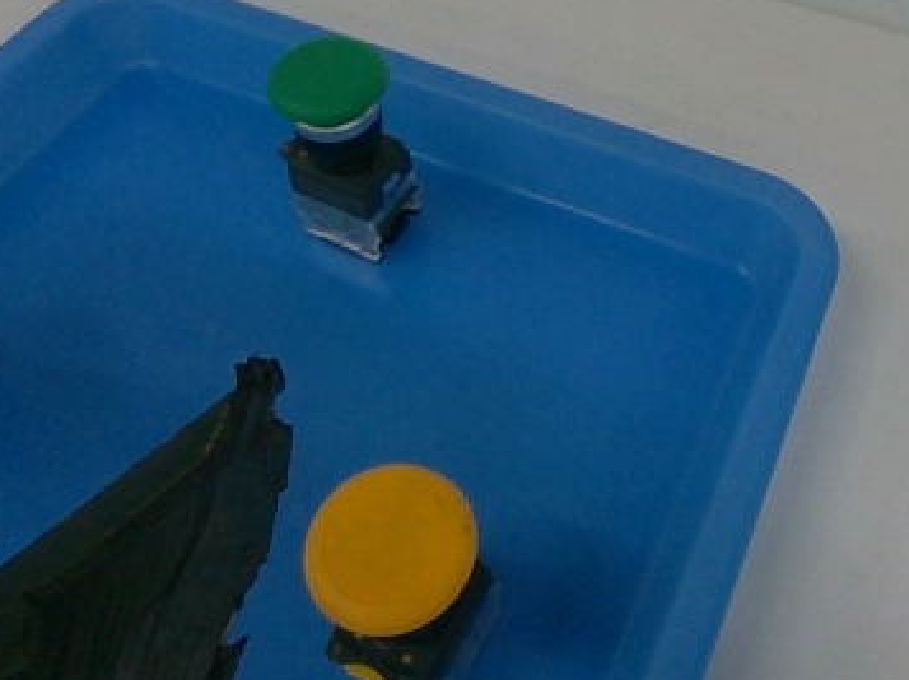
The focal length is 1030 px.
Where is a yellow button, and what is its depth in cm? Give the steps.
Position in the image: (393, 546)
Edges: (334, 493), (447, 606)
Span in pixels = √((447 − 334)² + (606 − 493)²) = 160 px
Real span ≈ 3.7 cm
Distance from the camera = focal length × real span / span in pixels = 1030 × 3.7 / 160 = 23.8 cm
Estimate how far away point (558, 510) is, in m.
0.310
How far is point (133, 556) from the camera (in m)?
0.074
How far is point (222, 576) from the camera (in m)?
0.086
